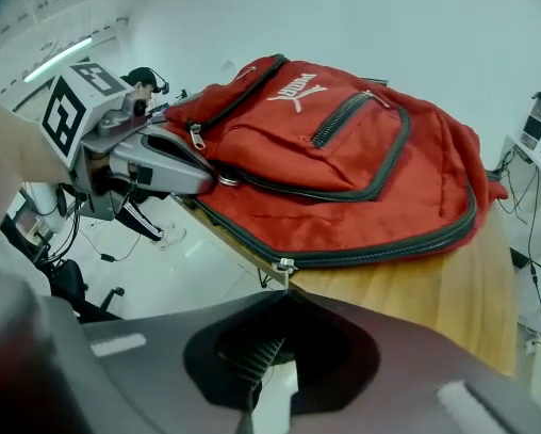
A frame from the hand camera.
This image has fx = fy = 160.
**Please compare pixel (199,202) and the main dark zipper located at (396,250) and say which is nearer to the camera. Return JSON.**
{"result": "main dark zipper located at (396,250)"}

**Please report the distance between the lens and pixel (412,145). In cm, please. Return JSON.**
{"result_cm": 15.5}

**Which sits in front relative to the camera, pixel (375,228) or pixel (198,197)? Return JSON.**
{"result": "pixel (375,228)"}

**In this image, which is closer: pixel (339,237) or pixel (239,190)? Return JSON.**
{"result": "pixel (339,237)"}

